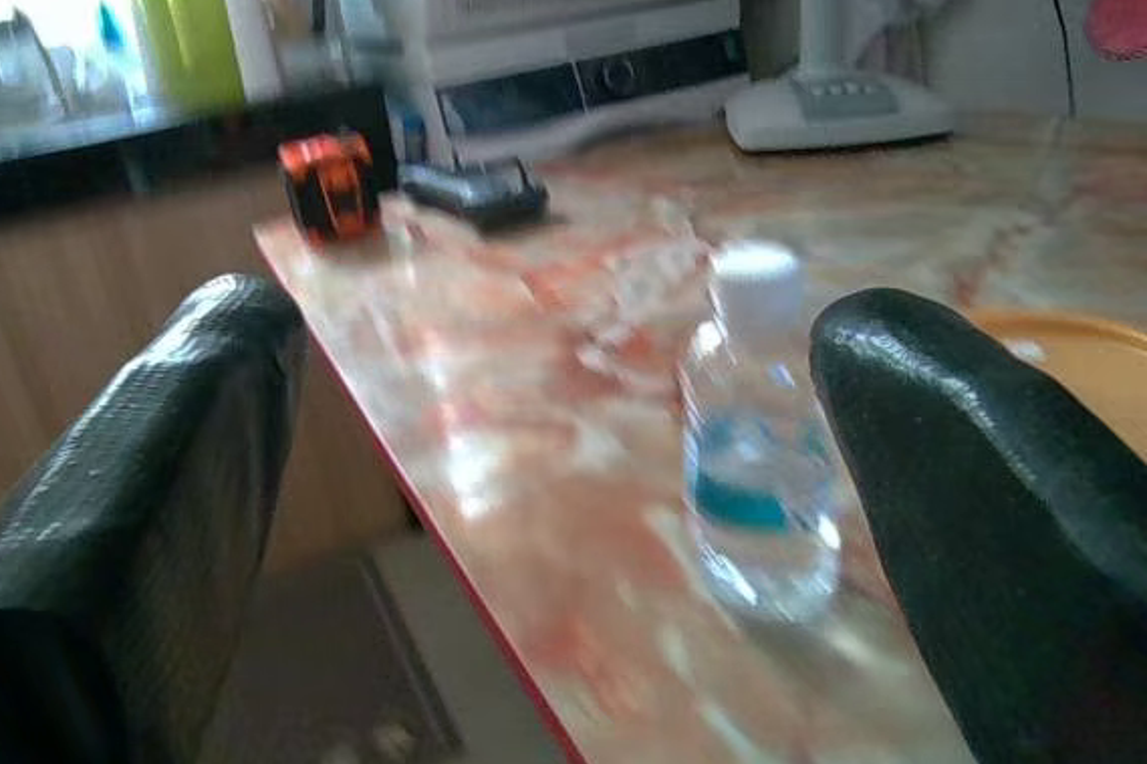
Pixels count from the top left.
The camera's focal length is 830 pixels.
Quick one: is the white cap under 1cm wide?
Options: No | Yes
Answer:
No
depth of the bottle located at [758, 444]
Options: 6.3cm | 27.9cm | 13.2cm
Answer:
27.9cm
